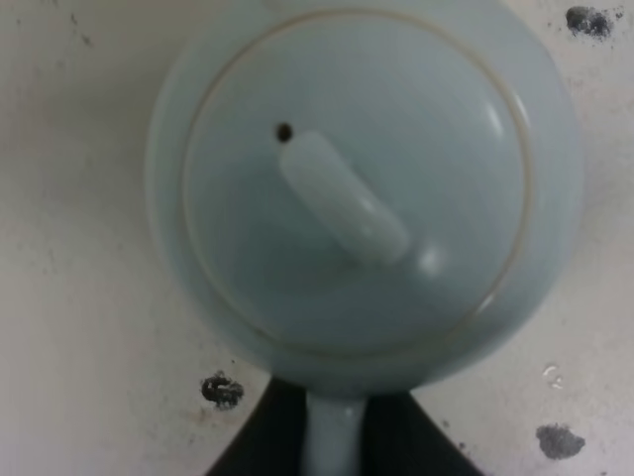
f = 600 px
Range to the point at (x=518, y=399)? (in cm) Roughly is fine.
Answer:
16 cm
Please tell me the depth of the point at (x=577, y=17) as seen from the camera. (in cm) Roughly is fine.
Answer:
15 cm
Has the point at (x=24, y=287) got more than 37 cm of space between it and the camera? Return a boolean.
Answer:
false
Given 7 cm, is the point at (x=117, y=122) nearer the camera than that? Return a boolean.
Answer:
false
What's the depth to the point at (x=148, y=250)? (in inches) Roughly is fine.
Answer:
7 in
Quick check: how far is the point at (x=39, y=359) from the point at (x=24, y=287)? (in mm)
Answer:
22 mm
